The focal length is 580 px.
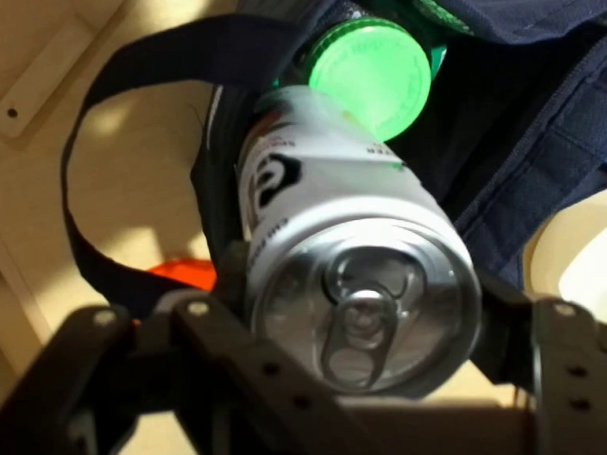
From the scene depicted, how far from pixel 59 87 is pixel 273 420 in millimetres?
423

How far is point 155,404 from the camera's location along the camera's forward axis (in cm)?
11.6

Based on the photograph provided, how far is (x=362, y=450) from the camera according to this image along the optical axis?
7.7cm

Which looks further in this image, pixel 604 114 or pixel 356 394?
pixel 604 114

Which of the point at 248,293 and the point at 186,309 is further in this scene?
the point at 248,293

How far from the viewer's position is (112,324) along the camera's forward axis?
111 mm

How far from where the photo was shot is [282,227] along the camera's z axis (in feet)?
0.466

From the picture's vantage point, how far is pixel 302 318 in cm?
14.6

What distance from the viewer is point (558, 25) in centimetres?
25.3

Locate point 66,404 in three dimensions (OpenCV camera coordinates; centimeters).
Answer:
(-3.8, 2.8, 8.9)

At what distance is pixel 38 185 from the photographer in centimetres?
47.8

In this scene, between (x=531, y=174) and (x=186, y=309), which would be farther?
(x=531, y=174)

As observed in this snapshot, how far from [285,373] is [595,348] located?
0.057 meters

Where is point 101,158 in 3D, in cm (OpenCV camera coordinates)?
(-17.3, -5.9, 47.6)

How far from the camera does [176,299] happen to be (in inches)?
4.88

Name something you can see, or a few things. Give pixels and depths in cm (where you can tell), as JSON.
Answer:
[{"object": "bag handle", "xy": [123, 71]}, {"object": "white can", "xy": [340, 169], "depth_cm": 16.2}, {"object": "green-lidded container", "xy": [371, 78], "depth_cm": 27.3}]

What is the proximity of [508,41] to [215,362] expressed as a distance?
202 mm

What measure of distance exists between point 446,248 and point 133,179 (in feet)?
1.294
